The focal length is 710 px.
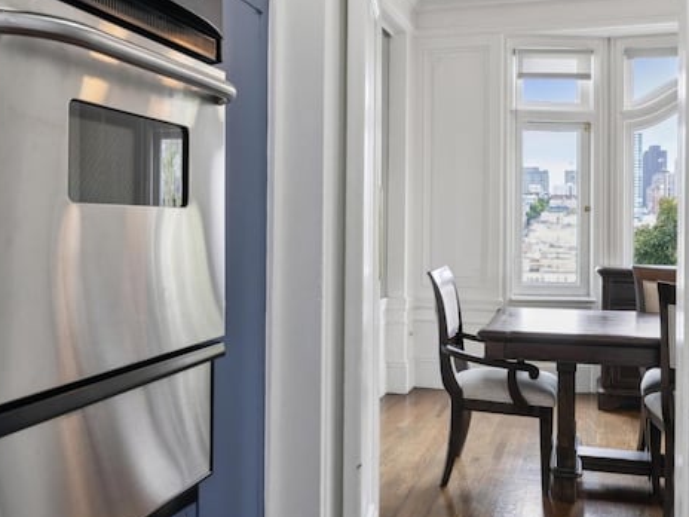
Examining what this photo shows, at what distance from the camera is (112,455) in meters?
1.12

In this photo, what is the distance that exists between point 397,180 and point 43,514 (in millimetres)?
4299

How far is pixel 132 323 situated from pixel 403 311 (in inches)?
159

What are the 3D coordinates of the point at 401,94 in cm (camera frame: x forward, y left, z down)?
(504, -41, -118)

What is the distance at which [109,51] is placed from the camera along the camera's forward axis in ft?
3.35

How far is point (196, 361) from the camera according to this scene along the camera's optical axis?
4.41ft

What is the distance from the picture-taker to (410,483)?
11.2 feet

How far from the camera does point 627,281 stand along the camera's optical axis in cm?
488

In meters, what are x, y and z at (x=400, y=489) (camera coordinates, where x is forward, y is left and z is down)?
(3.33, -0.26, 1.07)

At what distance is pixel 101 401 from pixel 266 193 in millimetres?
759

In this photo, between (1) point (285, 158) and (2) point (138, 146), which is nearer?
(2) point (138, 146)

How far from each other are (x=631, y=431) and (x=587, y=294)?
1331 mm

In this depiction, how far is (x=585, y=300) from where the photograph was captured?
5.30 m

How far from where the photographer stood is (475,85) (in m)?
5.16

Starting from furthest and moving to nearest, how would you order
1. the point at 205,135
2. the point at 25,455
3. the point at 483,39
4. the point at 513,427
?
the point at 483,39
the point at 513,427
the point at 205,135
the point at 25,455

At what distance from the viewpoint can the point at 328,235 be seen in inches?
70.0

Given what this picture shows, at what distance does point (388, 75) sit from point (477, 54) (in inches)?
27.0

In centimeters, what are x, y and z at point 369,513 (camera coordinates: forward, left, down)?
(230, -8, 82)

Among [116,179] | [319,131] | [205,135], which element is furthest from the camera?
[319,131]

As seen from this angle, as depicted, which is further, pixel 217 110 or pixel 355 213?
pixel 355 213

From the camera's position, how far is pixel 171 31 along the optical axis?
4.08 ft

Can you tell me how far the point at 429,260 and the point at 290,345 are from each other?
3622 millimetres

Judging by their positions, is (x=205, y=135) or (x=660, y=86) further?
(x=660, y=86)
